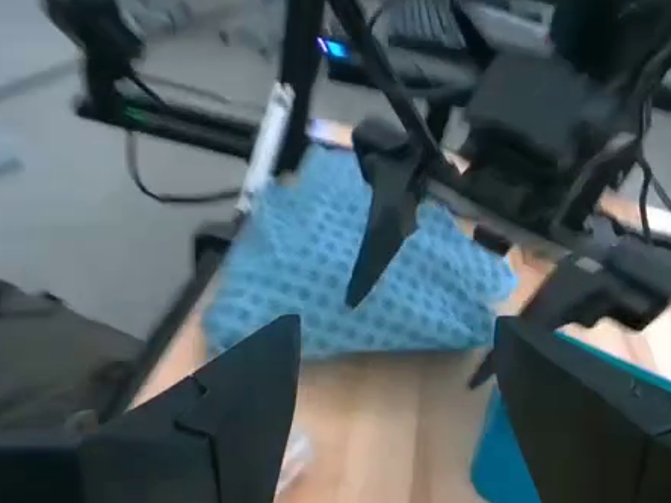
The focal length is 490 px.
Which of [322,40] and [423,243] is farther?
[322,40]

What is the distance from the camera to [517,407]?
94 mm

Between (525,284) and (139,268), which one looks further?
(139,268)

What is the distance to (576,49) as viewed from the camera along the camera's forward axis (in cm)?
21.3

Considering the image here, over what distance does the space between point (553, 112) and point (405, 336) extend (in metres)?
0.205

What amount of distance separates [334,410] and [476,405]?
0.115m

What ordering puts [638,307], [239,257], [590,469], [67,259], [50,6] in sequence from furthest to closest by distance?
[67,259] > [50,6] > [239,257] > [638,307] > [590,469]

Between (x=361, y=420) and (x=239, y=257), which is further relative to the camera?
(x=239, y=257)

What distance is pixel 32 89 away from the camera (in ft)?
8.284

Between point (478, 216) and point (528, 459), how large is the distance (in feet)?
0.583

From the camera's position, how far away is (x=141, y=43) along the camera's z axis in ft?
2.032

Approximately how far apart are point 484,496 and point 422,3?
115.8cm

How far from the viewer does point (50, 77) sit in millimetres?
2676

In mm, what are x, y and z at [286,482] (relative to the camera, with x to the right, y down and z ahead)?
(-30, 143, 304)

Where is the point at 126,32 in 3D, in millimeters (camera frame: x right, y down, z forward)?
(-248, -261, 592)

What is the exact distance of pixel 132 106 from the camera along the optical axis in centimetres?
64.9

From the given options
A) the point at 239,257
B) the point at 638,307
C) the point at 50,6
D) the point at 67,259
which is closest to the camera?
the point at 638,307

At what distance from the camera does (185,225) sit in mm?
1859

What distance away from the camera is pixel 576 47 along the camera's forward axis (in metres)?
0.213

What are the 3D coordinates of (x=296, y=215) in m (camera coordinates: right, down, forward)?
(-0.030, -0.029, 0.394)

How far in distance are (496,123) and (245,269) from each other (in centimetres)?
22.7

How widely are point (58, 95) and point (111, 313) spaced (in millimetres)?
1602

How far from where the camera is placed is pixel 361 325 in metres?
0.354
